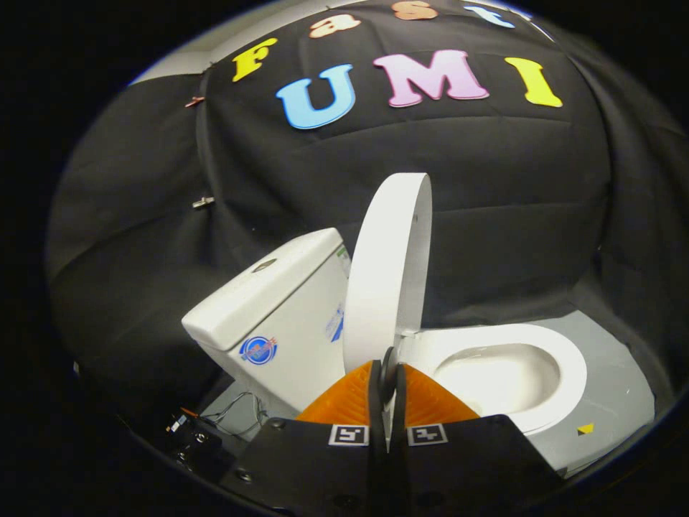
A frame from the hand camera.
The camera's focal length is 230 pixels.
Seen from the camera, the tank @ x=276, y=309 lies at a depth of 31 centimeters.
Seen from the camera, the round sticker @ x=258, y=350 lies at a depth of 26 centimeters.
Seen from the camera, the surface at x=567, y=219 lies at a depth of 61 centimeters.
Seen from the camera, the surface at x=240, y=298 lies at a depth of 27 centimeters.
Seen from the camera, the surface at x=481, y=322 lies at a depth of 91 centimeters.
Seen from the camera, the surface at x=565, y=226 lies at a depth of 63 centimeters.
